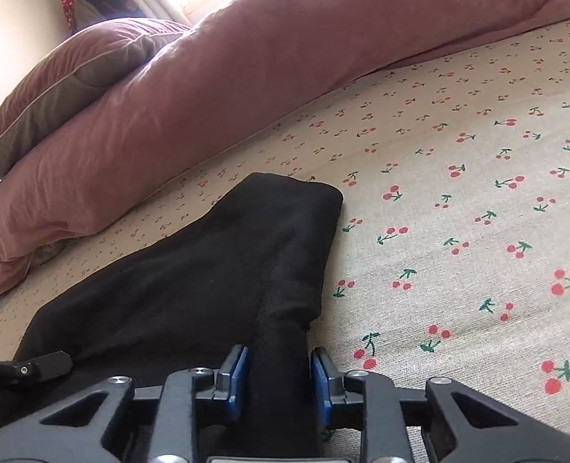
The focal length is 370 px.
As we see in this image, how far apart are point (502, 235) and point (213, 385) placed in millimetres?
162

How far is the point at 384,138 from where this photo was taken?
311 mm

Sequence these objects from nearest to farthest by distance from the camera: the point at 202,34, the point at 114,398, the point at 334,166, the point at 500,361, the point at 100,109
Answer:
the point at 114,398 → the point at 500,361 → the point at 334,166 → the point at 202,34 → the point at 100,109

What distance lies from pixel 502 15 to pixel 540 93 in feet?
0.566

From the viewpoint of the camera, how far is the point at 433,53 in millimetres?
388

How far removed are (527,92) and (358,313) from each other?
0.821ft

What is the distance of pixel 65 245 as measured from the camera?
25.12 inches

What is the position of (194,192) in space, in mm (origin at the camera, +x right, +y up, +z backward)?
(-108, 48, -441)

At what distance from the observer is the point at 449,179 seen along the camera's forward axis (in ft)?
0.757

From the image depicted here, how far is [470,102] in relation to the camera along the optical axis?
290 millimetres

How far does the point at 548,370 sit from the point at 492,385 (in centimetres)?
2.5

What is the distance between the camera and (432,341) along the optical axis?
0.504 feet

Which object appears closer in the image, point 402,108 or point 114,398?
point 114,398

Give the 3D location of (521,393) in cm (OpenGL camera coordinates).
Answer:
(9.2, -6.0, -11.3)

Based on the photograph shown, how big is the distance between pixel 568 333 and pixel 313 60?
371 mm

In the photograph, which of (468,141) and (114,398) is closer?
(114,398)

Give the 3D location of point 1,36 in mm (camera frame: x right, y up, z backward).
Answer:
(-1537, 1132, -1395)

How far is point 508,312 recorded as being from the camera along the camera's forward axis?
142 millimetres

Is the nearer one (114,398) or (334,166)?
(114,398)

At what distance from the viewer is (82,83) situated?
502 millimetres

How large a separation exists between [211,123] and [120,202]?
18.4cm

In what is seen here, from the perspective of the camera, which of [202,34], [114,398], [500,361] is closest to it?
[114,398]

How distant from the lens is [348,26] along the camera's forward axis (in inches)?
14.49
